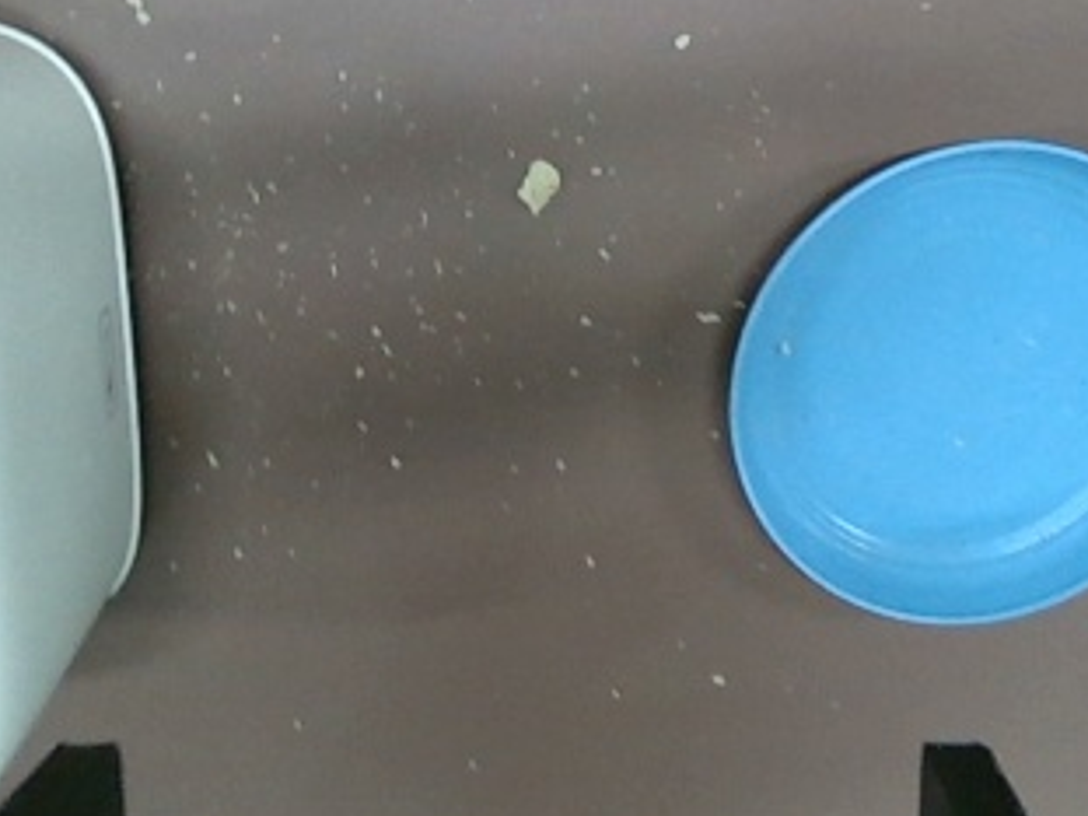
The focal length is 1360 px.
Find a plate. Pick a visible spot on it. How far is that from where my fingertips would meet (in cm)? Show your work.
Where the fingertips would meet: at (528, 773), depth ~ 16.4 cm
Plate: at (988, 351), depth ~ 54.1 cm
Ahead = object depth - fingertip depth = 54.1 - 16.4 = 37.7 cm
Right of the fingertips ~ 16.0 cm
Down from the fingertips ~ -2.6 cm
Total distance = sqrt(ahead**2 + right**2 + down**2) = sqrt(37.7**2 + 16.0**2 + (-2.6)**2) = 41.0 cm
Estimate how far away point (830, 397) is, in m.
0.538
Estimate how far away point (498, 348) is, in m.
0.527
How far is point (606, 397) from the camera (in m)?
0.537
